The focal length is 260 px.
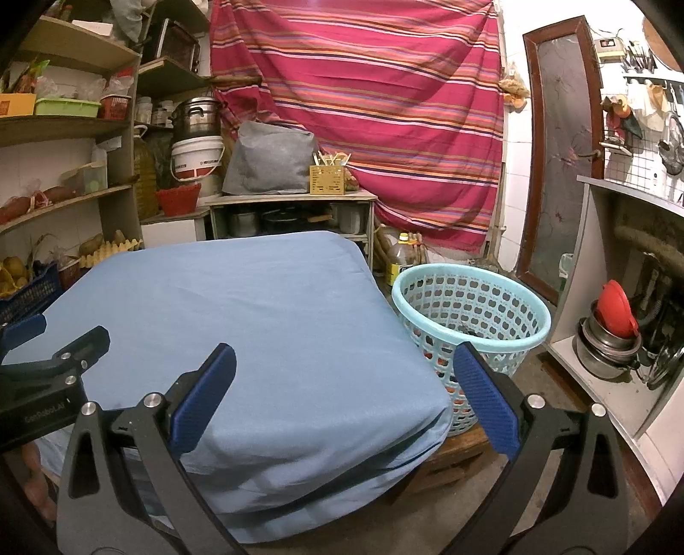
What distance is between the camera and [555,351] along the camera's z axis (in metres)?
0.69

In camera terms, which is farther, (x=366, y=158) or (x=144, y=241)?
(x=366, y=158)

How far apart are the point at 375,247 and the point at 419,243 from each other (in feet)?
0.86

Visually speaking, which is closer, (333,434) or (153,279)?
(333,434)

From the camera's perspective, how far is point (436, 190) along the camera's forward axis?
4.924 feet

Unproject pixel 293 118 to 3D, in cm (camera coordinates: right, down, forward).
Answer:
(-26.9, -86.7, 129.1)

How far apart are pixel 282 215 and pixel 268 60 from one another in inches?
37.86

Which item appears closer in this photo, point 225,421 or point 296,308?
point 225,421

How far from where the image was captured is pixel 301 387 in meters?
0.23

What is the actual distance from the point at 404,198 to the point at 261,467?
4.995ft

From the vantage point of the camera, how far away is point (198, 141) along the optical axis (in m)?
1.07

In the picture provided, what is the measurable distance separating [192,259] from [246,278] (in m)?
0.19

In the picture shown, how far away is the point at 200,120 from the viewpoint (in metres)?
1.04

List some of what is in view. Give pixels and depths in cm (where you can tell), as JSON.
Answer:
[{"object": "door", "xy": [560, 141]}, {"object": "counter", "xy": [619, 255]}, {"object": "light blue cloth", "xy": [240, 316], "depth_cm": 33.8}, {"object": "pale turquoise perforated basket", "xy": [470, 316], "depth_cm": 46.4}]

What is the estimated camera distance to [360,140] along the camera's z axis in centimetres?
135.1

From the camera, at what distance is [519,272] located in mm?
1589

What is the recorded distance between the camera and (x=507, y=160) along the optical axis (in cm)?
150.7

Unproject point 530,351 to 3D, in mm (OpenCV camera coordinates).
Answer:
(845, 354, 918)
